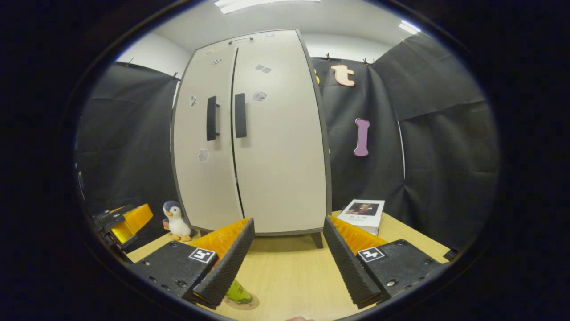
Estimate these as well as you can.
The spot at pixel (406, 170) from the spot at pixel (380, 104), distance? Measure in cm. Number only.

60.1

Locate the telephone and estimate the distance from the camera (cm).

Telephone not found

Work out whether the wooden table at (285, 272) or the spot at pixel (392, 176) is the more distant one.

spot at pixel (392, 176)

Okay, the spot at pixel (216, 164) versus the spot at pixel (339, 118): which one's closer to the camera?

spot at pixel (216, 164)

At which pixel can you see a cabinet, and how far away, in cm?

(267, 142), 38.1 centimetres

